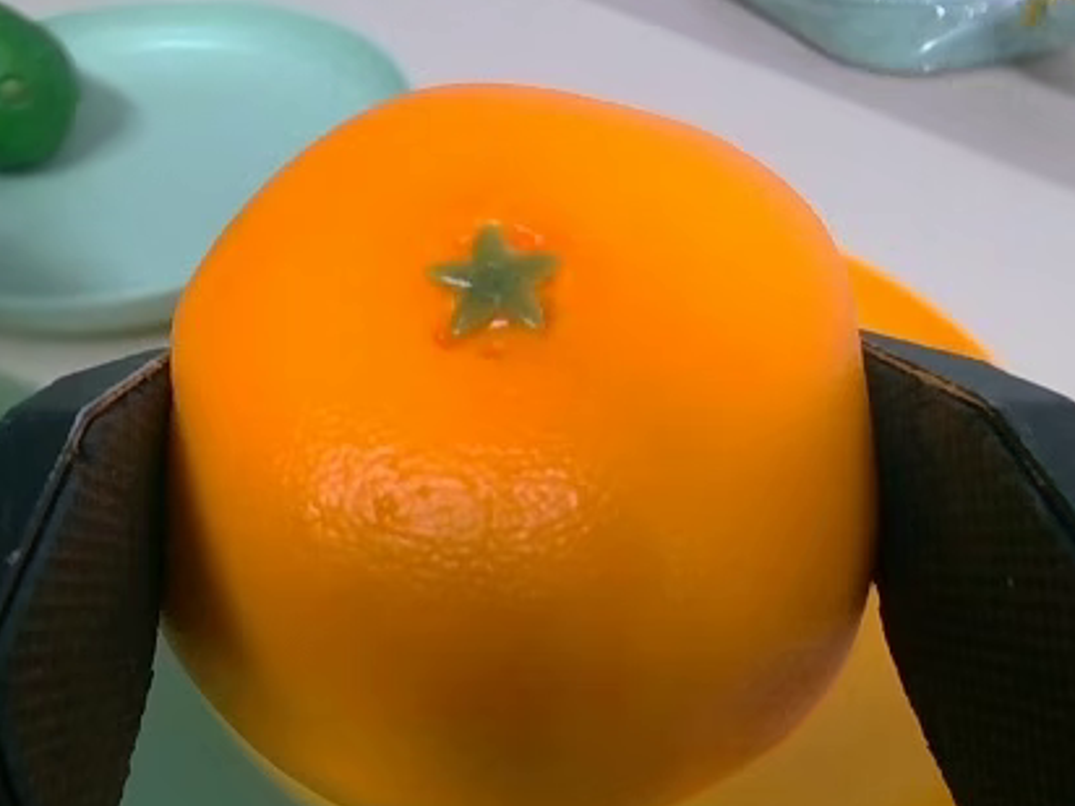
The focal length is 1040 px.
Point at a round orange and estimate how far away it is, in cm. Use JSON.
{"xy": [523, 436], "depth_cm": 7.5}
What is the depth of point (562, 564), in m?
0.07
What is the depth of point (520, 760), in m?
0.07
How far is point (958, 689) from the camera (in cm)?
7.5
